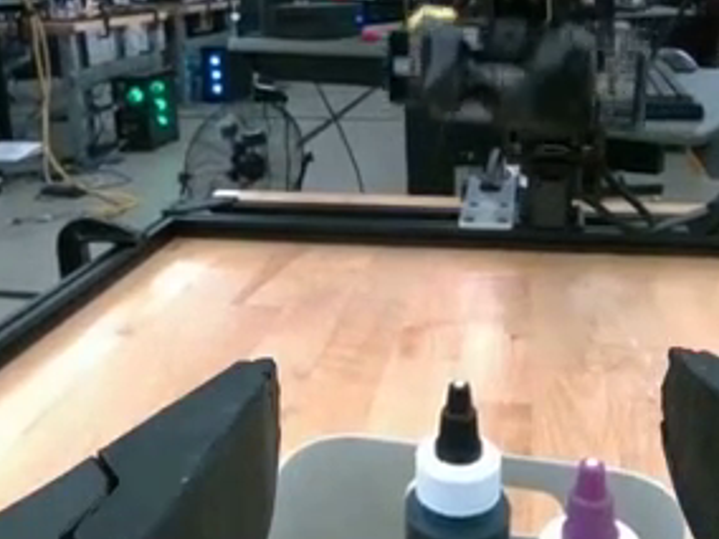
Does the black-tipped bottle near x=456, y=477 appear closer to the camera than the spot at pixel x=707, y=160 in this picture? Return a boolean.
true
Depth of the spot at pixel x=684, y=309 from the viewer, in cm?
61.5
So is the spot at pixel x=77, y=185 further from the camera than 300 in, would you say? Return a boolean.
false
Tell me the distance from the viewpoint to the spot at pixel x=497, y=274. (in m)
0.696
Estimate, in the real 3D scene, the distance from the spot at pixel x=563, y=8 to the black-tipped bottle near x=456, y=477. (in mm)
408
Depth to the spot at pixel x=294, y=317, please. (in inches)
24.3
